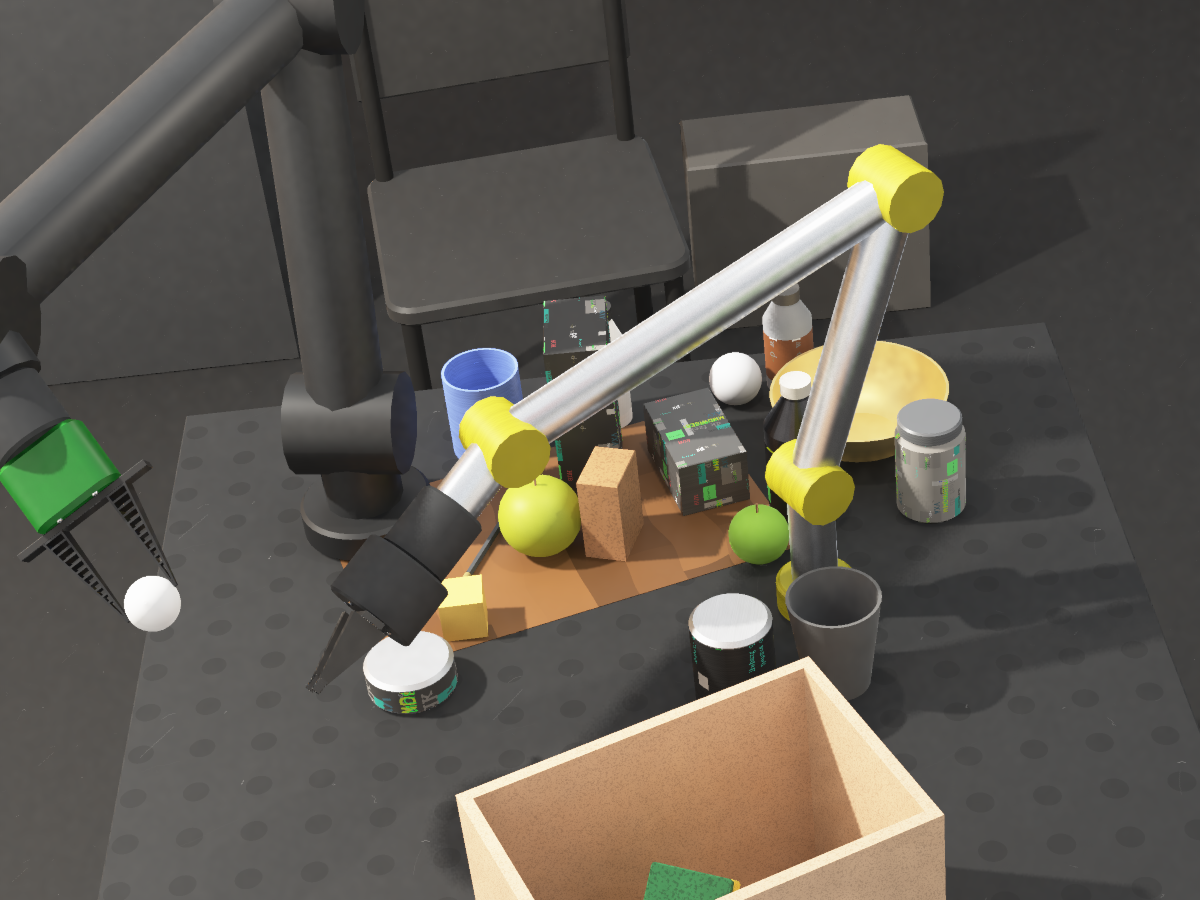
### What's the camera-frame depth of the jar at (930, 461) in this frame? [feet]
The camera is 7.2 ft from the jar at (930, 461).

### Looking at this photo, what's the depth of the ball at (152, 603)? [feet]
I'd estimate 5.7 ft.

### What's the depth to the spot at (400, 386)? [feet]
7.4 ft.

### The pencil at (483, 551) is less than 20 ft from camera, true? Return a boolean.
True

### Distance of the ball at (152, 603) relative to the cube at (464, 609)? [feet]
About 1.6 ft apart.

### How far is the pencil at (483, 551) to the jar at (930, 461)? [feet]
About 1.5 ft apart.

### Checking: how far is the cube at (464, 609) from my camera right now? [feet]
Around 7.1 ft.

